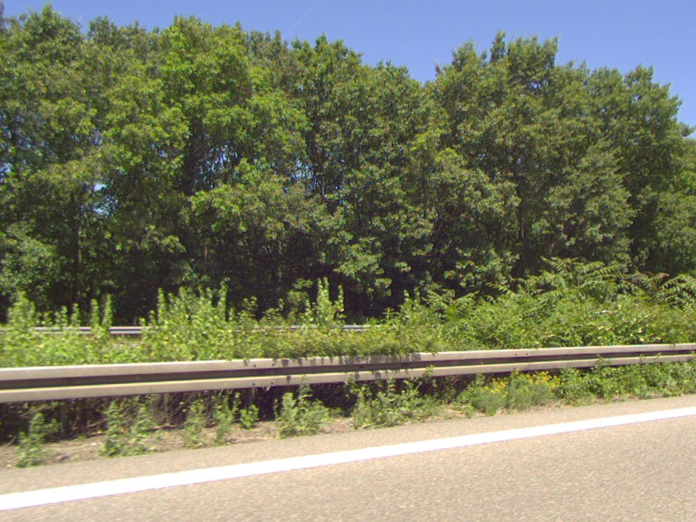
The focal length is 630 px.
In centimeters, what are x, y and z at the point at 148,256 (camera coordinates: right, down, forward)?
(-1091, -20, 3402)

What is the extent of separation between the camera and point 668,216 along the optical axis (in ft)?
158

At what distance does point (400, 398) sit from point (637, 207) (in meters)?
46.0

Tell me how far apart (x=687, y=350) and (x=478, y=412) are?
572cm

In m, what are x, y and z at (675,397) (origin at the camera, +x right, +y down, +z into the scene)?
(4.51, 1.82, 8.81)

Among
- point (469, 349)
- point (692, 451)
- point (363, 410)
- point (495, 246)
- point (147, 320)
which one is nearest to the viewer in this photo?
point (692, 451)

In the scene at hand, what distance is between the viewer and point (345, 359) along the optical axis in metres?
7.48

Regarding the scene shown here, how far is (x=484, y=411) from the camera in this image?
760cm

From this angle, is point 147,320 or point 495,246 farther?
point 495,246

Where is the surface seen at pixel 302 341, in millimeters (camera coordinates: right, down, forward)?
(-527, 879, 7124)

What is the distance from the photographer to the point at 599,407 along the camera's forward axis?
315 inches

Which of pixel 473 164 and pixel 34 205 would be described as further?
pixel 473 164

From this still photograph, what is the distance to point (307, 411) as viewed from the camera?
252 inches

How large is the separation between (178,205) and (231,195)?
9.78 feet

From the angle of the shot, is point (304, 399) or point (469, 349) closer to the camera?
point (304, 399)

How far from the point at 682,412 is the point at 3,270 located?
487 inches

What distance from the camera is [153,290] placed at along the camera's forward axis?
25.1 feet

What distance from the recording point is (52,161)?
30.2 m

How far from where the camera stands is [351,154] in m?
39.5

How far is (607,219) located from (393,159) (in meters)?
15.6

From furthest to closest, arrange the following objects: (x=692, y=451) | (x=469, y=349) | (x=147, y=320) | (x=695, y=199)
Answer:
(x=695, y=199) → (x=469, y=349) → (x=147, y=320) → (x=692, y=451)

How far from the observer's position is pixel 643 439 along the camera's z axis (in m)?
6.42

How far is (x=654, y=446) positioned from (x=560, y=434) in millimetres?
859
